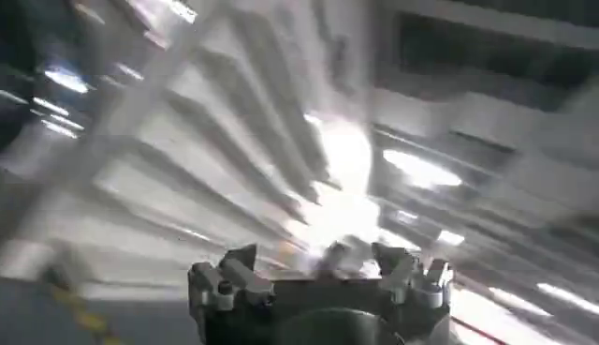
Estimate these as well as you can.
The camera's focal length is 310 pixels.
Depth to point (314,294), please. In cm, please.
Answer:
~14 centimeters
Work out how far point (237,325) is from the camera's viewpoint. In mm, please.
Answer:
~123 millimeters
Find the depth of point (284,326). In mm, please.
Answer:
~124 millimeters
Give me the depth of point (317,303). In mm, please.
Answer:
~137 millimeters
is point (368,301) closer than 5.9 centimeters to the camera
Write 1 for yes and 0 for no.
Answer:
0
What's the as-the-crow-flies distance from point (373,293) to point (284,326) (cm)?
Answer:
~5 centimeters
